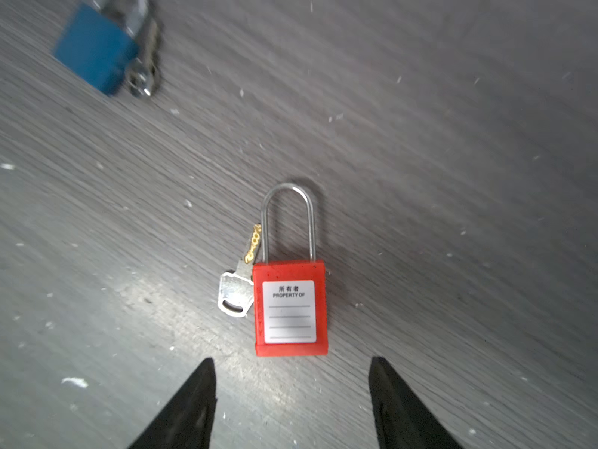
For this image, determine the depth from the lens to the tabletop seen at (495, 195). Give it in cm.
Roughly 14.8 cm.
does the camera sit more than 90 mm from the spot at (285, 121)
yes
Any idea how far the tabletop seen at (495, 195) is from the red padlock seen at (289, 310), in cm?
Around 13.4 cm, point to point.
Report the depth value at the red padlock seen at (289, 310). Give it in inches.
That's 5.2 in.
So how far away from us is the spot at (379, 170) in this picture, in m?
About 0.150 m from the camera.
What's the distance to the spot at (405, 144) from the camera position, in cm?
Depth: 15.0 cm.
